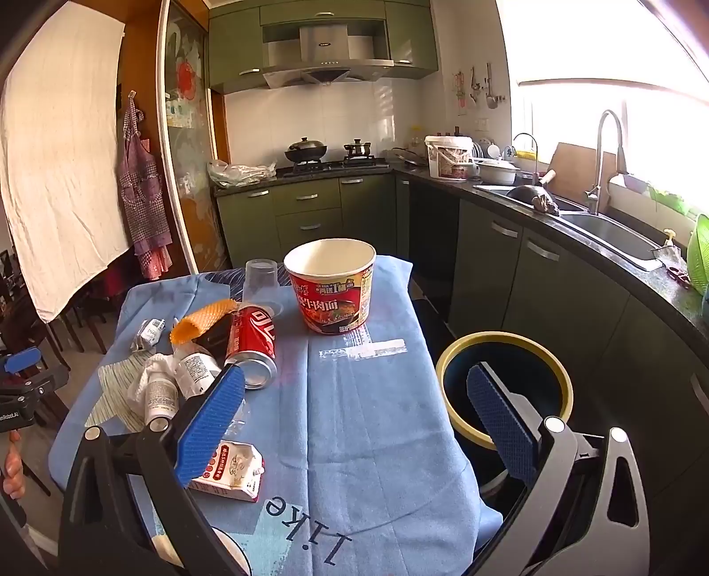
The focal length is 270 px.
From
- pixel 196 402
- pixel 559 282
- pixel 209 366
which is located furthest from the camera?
pixel 559 282

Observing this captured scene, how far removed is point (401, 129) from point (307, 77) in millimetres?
957

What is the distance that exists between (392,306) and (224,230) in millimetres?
1745

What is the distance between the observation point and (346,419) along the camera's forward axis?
0.920 ft

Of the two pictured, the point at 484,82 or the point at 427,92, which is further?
the point at 427,92

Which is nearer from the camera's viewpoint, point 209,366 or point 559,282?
point 209,366

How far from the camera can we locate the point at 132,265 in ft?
4.440

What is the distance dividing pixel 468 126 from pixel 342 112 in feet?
3.493

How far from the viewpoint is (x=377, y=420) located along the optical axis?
27.7cm

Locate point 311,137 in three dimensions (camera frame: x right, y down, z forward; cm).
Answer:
(-34.3, -133.2, 205.3)

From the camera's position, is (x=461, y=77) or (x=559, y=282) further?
(x=461, y=77)

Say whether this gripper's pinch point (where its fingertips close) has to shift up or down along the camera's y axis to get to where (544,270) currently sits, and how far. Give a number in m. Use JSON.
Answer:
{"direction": "up", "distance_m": 0.100}

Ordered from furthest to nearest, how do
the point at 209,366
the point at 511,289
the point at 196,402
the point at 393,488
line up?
1. the point at 511,289
2. the point at 209,366
3. the point at 393,488
4. the point at 196,402

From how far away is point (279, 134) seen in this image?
6.550ft

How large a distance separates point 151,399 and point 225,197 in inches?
69.98

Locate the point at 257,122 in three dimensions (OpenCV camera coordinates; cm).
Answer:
(-80.3, -145.1, 190.9)

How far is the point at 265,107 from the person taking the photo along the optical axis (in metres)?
1.848

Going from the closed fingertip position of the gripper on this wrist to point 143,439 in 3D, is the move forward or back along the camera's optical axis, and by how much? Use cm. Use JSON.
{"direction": "back", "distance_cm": 7.6}

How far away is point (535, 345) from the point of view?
39.9cm

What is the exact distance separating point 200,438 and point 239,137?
250.7cm

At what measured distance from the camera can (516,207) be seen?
730 mm

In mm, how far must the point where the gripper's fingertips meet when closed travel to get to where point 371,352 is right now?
247

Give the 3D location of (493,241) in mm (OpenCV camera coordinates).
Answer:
(504, -184, 867)

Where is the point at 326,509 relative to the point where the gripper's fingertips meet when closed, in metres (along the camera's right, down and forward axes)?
(-0.023, 0.160, 0.061)

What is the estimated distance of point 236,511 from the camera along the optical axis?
0.182 meters

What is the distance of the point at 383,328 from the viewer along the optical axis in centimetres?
41.4

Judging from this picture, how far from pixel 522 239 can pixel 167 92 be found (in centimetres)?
178.0
